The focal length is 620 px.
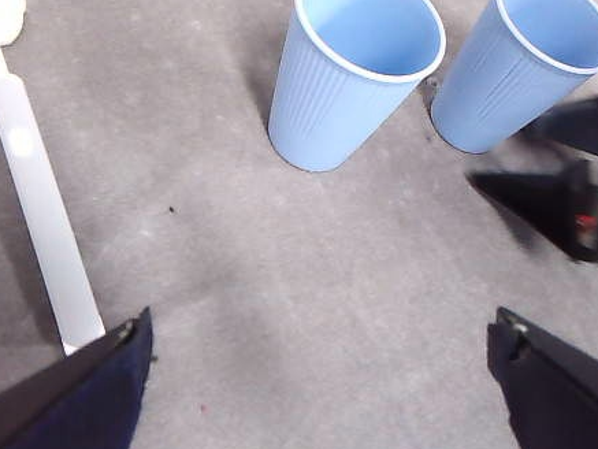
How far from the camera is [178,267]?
0.339 meters

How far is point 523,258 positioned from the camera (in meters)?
0.413

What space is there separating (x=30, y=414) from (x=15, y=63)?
0.345 metres

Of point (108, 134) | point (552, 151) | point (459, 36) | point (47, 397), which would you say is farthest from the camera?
point (459, 36)

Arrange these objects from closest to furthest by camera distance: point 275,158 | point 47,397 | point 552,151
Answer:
point 47,397, point 275,158, point 552,151

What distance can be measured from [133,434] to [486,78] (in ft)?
1.137

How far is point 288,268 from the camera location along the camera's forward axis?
358 mm

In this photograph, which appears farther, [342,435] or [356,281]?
[356,281]

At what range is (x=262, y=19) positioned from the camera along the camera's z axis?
44.8cm

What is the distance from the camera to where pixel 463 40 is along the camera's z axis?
503 mm

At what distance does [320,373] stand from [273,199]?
0.108 m

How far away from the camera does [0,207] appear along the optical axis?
0.327 m

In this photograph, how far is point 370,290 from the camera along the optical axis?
367 millimetres

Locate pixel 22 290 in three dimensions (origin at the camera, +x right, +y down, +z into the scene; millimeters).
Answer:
(-134, 32, 310)

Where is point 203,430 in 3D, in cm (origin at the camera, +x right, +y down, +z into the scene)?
(-1.5, 3.2, 9.8)

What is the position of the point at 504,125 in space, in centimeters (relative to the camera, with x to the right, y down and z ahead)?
(13.7, -6.6, 40.9)

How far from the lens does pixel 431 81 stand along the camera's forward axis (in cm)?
46.9

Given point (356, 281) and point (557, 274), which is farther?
point (557, 274)

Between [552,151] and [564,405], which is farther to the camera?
[552,151]

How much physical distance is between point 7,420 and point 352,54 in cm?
34.6

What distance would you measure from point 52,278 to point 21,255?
2.8 cm

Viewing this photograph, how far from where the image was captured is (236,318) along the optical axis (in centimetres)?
33.5

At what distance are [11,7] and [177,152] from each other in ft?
0.394
